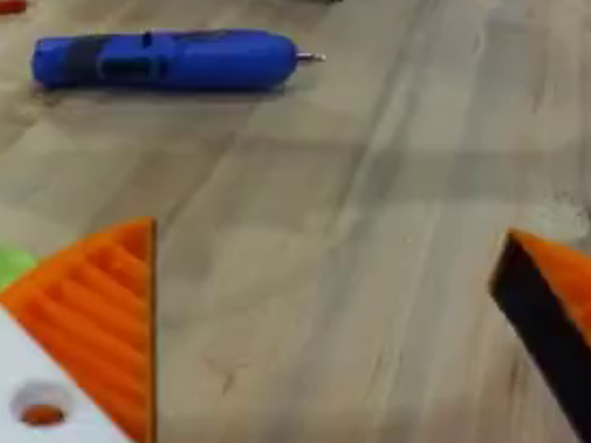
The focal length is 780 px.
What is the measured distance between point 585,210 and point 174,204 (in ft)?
0.868

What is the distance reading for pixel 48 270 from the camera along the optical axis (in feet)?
0.529

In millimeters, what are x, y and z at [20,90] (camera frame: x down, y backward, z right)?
(-102, -580, -213)

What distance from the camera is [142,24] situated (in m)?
0.708

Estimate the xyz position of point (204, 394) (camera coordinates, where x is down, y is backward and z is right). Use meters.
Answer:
(0.082, -0.370, -0.043)

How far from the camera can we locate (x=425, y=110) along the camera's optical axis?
0.634 meters

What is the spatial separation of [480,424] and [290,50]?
1.075ft

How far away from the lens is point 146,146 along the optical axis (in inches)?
21.16

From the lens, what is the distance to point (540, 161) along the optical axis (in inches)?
23.32

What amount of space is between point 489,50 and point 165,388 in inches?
19.59

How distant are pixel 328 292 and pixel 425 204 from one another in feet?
0.386

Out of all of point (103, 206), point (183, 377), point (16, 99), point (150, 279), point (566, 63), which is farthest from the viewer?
point (566, 63)

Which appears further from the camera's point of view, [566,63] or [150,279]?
[566,63]

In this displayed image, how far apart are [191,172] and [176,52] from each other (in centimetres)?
11.5

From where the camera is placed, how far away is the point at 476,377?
41.0cm

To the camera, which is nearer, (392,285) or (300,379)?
(300,379)

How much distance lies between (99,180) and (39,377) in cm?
37.9

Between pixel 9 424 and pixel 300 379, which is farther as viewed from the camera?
pixel 300 379

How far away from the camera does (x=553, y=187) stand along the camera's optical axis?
567mm

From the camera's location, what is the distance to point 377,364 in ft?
1.329

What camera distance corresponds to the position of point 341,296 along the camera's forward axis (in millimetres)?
443

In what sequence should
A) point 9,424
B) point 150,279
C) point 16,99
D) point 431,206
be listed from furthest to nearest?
point 16,99, point 431,206, point 150,279, point 9,424

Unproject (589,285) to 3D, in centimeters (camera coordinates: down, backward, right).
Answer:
(1.4, -18.9, 6.4)
